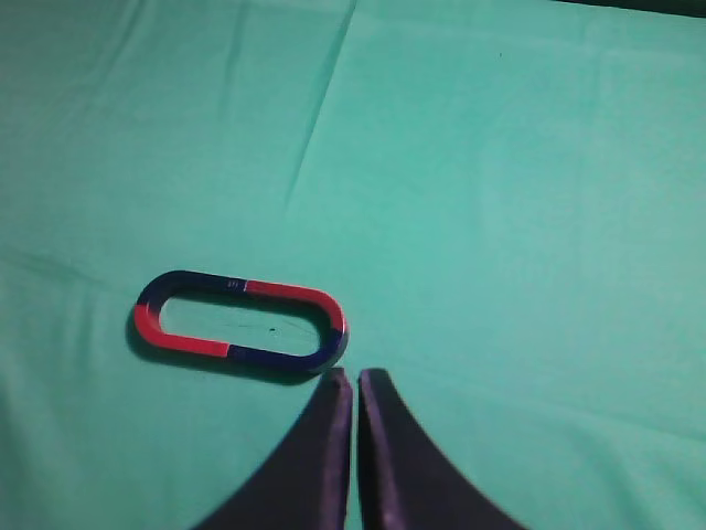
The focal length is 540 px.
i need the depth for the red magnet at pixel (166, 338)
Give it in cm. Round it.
40
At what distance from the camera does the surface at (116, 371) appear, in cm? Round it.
42
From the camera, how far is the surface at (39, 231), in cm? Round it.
48
